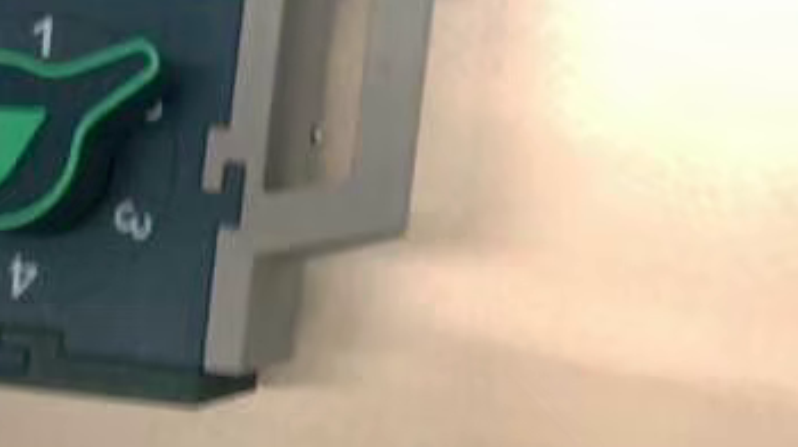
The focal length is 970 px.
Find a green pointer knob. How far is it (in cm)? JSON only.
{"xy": [21, 124], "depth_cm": 23.1}
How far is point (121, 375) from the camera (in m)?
0.253
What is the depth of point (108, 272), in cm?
25.2
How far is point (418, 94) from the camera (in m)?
0.253
